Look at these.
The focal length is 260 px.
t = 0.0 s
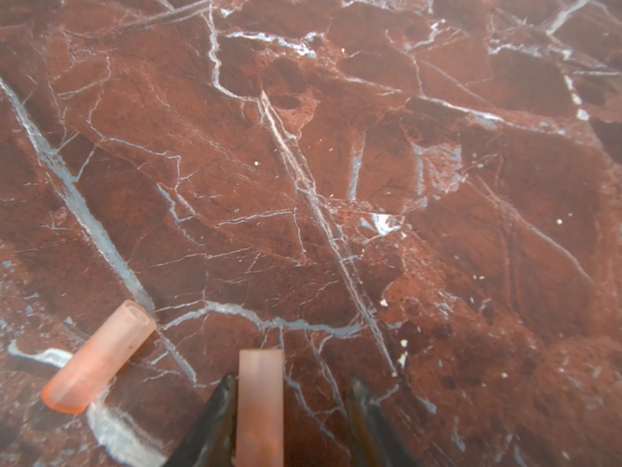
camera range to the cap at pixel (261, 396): 91 mm
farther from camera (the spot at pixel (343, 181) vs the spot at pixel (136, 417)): The spot at pixel (343, 181)
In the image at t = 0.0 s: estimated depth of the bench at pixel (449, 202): 128 mm
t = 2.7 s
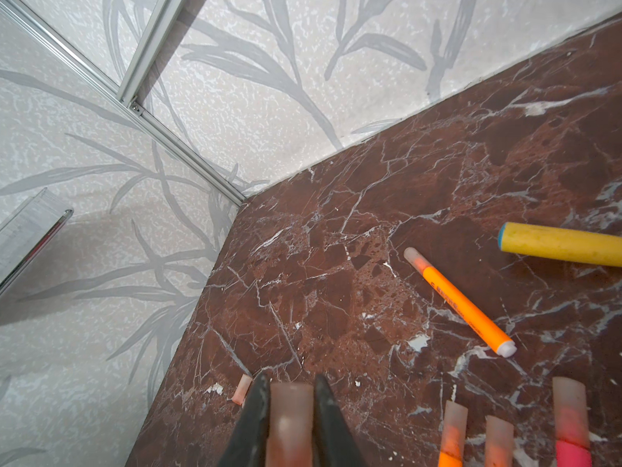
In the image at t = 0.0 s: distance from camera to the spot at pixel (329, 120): 139 mm
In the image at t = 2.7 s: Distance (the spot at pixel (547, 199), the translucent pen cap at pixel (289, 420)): 319 mm
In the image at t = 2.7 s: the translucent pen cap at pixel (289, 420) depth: 77 mm
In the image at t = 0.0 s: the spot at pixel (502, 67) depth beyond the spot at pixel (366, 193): 30 mm
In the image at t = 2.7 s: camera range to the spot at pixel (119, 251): 588 mm
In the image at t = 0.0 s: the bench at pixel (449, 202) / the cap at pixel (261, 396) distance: 111 mm
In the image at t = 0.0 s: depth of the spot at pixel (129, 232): 113 mm
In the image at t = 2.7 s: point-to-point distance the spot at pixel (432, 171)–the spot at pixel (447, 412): 277 mm
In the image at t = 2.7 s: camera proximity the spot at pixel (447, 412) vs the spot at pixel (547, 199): The spot at pixel (447, 412)
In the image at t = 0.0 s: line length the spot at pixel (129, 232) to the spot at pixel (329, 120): 110 mm
